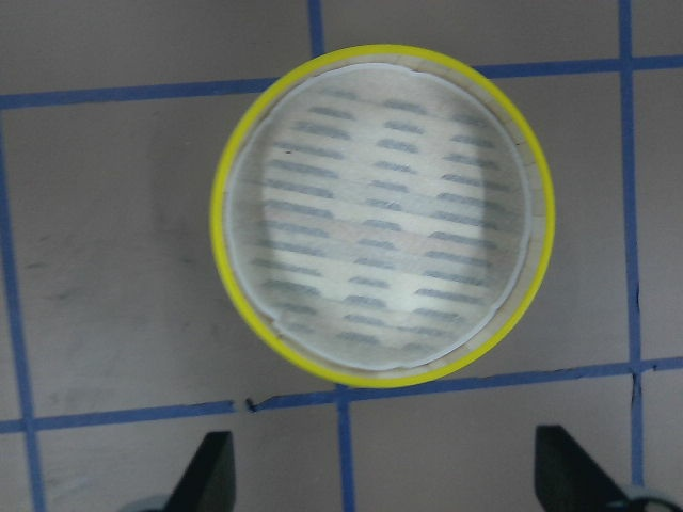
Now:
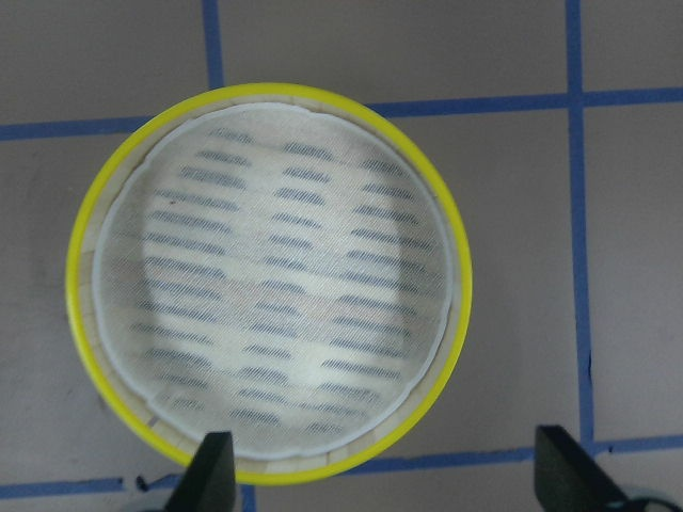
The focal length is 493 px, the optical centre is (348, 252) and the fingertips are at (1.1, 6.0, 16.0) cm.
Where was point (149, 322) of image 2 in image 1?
[267, 257]
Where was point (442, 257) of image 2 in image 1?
[520, 197]
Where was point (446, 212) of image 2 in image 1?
[532, 155]
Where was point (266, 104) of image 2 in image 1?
[374, 64]
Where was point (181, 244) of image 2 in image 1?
[296, 189]
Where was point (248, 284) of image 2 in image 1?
[353, 223]
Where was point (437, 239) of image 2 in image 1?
[516, 182]
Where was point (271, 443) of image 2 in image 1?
[376, 358]
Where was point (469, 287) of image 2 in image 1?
[551, 219]
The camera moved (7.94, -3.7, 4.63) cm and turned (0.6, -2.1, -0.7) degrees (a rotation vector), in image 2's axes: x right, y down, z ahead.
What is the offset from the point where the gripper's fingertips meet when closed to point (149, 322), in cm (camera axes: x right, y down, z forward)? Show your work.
Match in image 1: (267, 257)
Lens distortion: small
Without the rotation = (267, 257) rotated by (-0.6, 2.1, 0.7) degrees = (285, 261)
Parallax in x = 285 − 149 = 136 px
Pixels from centre = 285 − 348 = -63 px
Depth = (focal length × move right − pixels from centre × move ahead) / parallax = (493 × 7.94 − (-63) × 4.63) / 136 = (3914.42 − (-291.69)) / 136 = 4206.11 / 136 = 30.9 cm
Right of the camera = (x − centre x) × depth / focal length = (149 − 348) × 30.9 / 493 = -12.5 cm
Down from the camera = (y − centre y) × depth / focal length = (322 − 252) × 30.9 / 493 = 4.4 cm
Offset = (right, down, depth) − fingertips = (-12.5, 4.4, 30.9) − (1.1, 6.0, 16.0) = (-13.6, -1.6, 14.9) cm
Would closing now pinch that exact spot? no
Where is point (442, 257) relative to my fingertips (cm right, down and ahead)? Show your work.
Match in image 1: (520, 197)
Lens distortion: small
Without the rotation = (520, 197) rotated by (-0.6, 2.1, 0.7) degrees = (541, 204)
Parallax in x = 541 − 442 = 99 px
Pixels from centre = 541 − 348 = 193 px
Depth = (focal length × move right − pixels from centre × move ahead) / parallax = (493 × 7.94 − 193 × 4.63) / 99 = (3914.42 − 893.59) / 99 = 3020.83 / 99 = 30.5 cm
Right of the camera = (x − centre x) × depth / focal length = (442 − 348) × 30.5 / 493 = 5.8 cm
Down from the camera = (y − centre y) × depth / focal length = (257 − 252) × 30.5 / 493 = 0.3 cm
Offset = (right, down, depth) − fingertips = (5.8, 0.3, 30.5) − (1.1, 6.0, 16.0) = (4.7, -5.7, 14.5) cm
Would closing now pinch that exact spot? no
